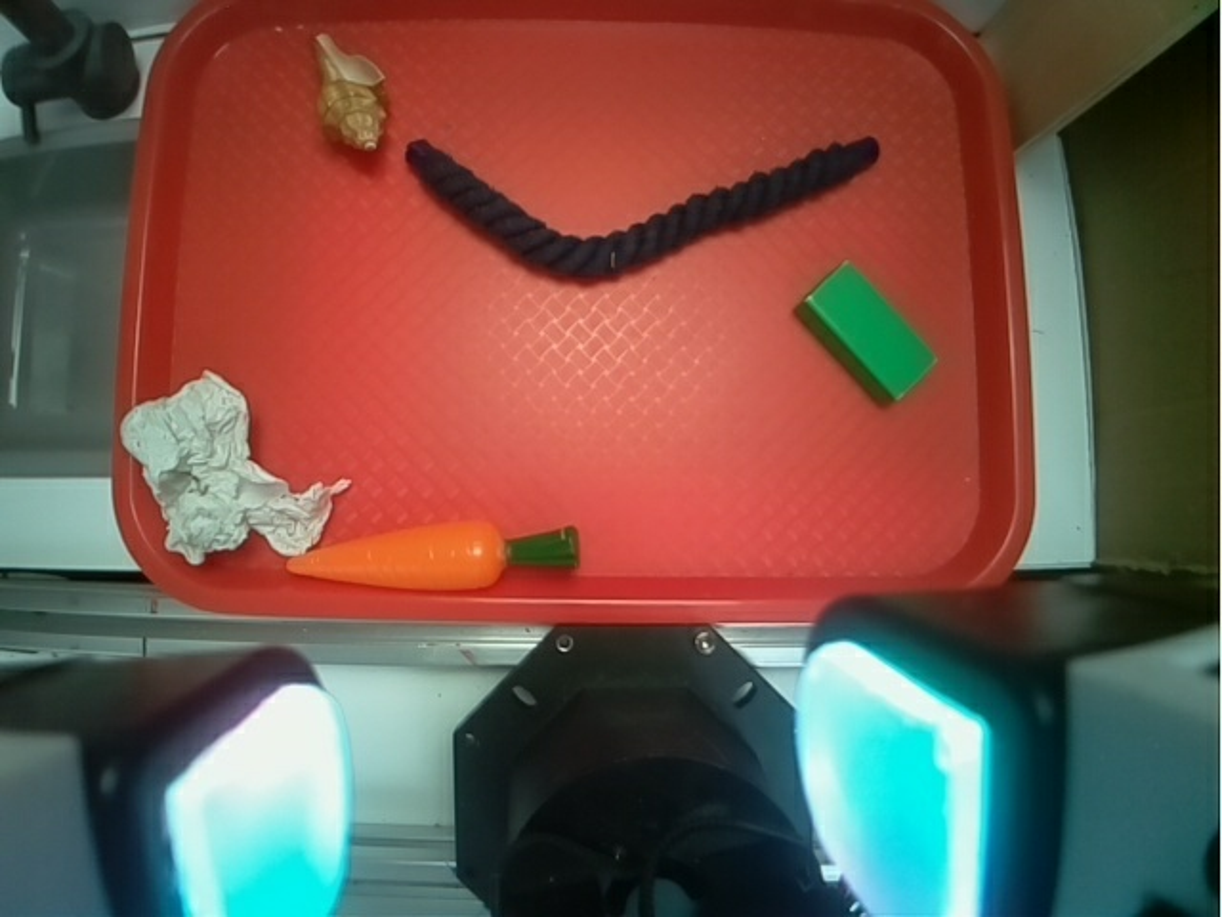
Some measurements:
Input: Which way must the green block at [867, 329] move to reach the red tray at [575, 593], left or right? Return JSON.
Output: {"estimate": "left"}
Input: In this gripper camera view, is the green block at [867, 329] narrow enough to fit between fingers that open to 8 cm? Return JSON.
Output: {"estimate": true}
Input: On the screen, to get to the red tray at [575, 593], which vertical direction does the green block at [867, 329] need to take? Return JSON.
Output: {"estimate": "down"}
